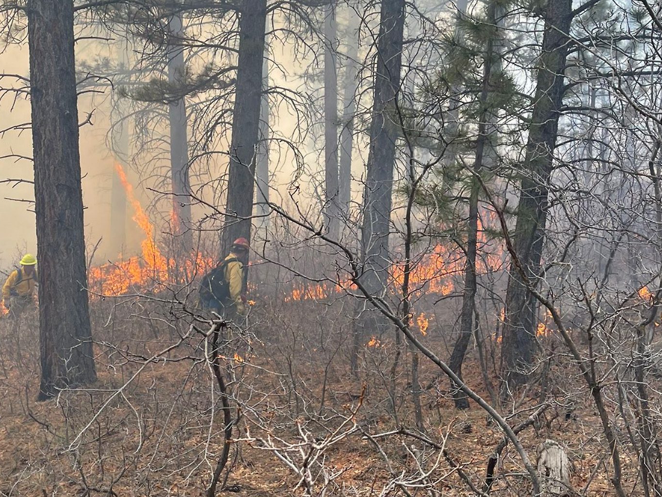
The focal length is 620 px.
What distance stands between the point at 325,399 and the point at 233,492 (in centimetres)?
221

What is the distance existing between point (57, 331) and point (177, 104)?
485 cm

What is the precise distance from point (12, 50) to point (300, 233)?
1483 inches

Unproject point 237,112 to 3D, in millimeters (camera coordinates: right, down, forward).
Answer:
(-1539, -2251, 10257)

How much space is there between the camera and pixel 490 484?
335 centimetres

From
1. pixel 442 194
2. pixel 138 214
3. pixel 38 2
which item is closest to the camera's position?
pixel 442 194

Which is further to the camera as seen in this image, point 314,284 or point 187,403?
point 314,284

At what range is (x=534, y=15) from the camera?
6.41m

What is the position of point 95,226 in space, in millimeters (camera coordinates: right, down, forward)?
(-14570, -1332, 38418)

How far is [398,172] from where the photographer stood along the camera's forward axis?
33.3ft

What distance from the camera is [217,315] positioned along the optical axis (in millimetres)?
3037

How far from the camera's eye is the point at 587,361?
3.31 metres

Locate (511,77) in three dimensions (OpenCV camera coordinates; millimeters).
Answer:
(1942, -1833, 6639)

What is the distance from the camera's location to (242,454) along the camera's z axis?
601 cm

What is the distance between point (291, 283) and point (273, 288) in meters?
1.51

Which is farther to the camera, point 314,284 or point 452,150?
point 314,284

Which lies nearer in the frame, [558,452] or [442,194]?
[558,452]

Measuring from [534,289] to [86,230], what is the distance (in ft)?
127

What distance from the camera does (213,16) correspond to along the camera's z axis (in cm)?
1154

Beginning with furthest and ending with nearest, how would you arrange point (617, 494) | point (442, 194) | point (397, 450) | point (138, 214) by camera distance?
point (138, 214), point (442, 194), point (397, 450), point (617, 494)

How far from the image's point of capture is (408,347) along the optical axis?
656cm

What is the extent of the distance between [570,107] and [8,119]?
48.4 m

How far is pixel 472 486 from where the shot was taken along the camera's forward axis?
120 inches
